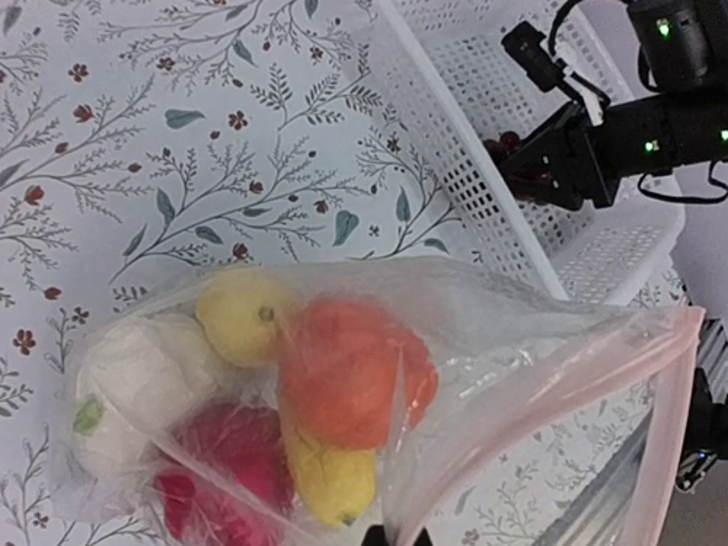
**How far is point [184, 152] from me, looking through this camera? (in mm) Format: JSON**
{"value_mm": 363}

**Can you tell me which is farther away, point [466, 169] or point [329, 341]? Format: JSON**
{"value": "point [466, 169]"}

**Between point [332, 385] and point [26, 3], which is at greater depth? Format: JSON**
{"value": "point [26, 3]"}

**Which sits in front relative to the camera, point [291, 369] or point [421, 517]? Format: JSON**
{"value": "point [421, 517]"}

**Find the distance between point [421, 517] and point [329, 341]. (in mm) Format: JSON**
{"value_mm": 145}

